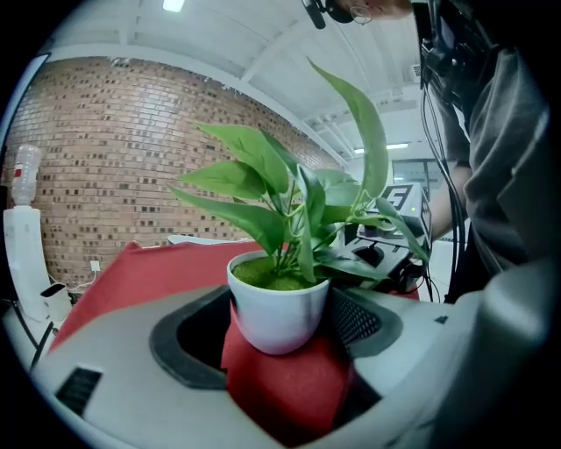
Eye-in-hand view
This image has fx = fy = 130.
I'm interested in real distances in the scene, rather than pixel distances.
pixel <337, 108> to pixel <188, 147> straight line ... 2.68 m.
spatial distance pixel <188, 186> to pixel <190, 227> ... 0.45 m.
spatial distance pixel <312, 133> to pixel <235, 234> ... 2.86 m.
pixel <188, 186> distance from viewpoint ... 1.24 m.
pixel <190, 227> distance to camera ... 1.29 m.
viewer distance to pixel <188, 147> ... 1.18 m.
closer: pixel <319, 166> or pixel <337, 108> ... Pixel <337, 108>.
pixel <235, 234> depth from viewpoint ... 1.69 m.
